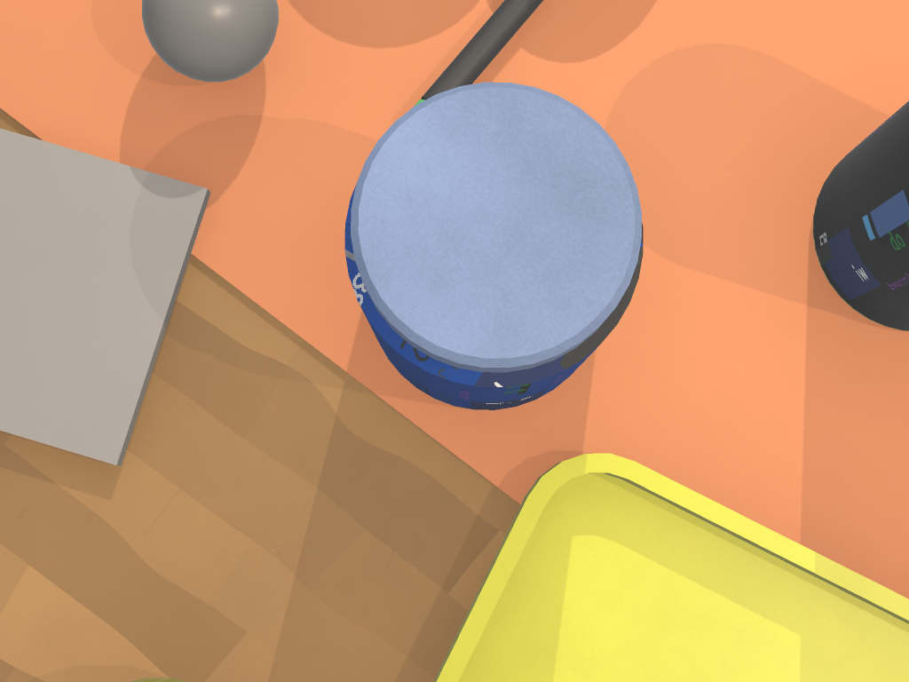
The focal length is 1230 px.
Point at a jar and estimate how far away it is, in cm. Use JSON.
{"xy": [494, 242], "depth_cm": 29.3}
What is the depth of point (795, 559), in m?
0.376
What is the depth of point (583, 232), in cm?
29.3
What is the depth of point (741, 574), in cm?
38.8
